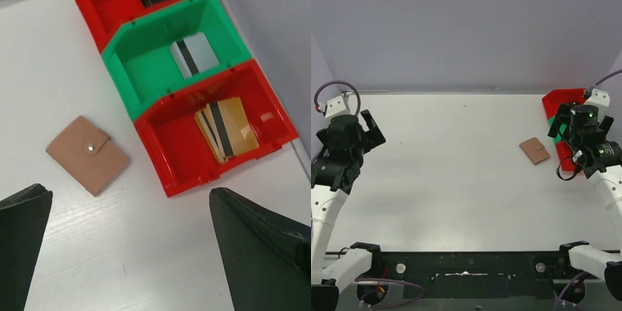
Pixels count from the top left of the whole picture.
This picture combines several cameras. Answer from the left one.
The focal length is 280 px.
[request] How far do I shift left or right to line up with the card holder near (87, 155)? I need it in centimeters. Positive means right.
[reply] -6.6
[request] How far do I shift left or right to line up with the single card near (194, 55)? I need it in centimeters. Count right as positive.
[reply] 9.7
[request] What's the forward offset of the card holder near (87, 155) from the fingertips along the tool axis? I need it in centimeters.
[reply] 18.1
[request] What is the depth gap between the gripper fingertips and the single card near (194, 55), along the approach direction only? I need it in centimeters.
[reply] 32.3
